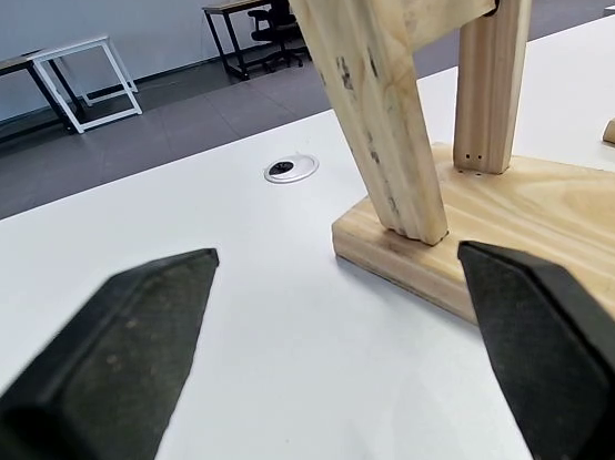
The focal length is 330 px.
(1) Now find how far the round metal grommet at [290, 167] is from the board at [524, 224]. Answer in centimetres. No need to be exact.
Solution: 23 centimetres.
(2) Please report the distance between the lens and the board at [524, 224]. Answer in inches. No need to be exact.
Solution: 8 inches.
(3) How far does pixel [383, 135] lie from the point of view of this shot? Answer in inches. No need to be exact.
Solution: 6 inches.
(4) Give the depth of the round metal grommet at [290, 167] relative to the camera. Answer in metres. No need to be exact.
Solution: 0.37 metres.
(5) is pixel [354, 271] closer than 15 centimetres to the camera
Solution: No.
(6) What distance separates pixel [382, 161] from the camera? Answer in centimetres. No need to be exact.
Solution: 17 centimetres.
